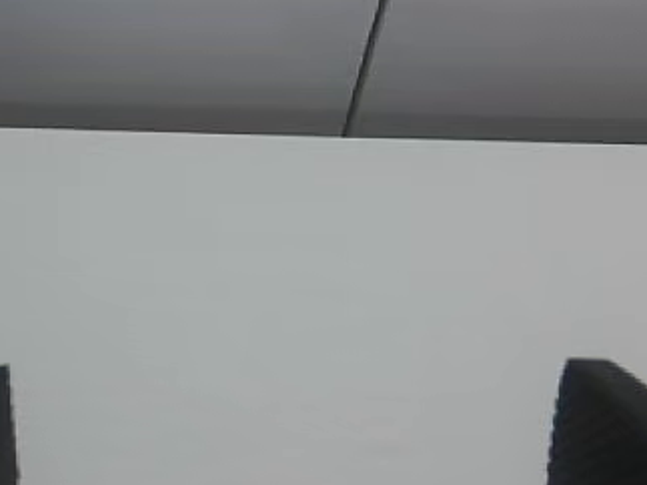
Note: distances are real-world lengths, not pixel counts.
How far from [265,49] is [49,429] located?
233mm

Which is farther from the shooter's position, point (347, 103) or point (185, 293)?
point (347, 103)

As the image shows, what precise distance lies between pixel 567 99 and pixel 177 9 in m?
0.213

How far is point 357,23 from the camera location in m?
0.482

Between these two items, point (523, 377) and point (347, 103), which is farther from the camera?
point (347, 103)

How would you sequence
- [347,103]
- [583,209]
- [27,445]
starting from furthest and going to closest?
[347,103]
[583,209]
[27,445]

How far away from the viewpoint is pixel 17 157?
38.4 cm

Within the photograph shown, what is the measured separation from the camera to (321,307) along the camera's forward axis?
369 millimetres

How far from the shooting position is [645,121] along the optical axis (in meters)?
0.568

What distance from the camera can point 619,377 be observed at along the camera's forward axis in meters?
0.115

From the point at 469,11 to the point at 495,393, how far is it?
0.653 ft

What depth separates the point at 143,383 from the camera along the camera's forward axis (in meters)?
0.342

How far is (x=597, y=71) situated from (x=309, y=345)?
252mm

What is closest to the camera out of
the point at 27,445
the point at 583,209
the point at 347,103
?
the point at 27,445

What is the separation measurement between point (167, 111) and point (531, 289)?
0.756 feet

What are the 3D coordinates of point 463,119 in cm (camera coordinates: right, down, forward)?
(7.5, -6.6, 55.5)

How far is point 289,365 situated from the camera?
0.354 metres

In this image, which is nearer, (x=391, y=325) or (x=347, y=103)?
(x=391, y=325)

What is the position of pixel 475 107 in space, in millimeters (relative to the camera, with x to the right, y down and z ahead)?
(80, -72, 547)

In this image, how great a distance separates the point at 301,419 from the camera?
1.129ft

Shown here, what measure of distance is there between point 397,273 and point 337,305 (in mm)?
28

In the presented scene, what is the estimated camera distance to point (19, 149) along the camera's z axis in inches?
15.22

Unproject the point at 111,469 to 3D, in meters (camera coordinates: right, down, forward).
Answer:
(-0.066, 0.070, 0.324)
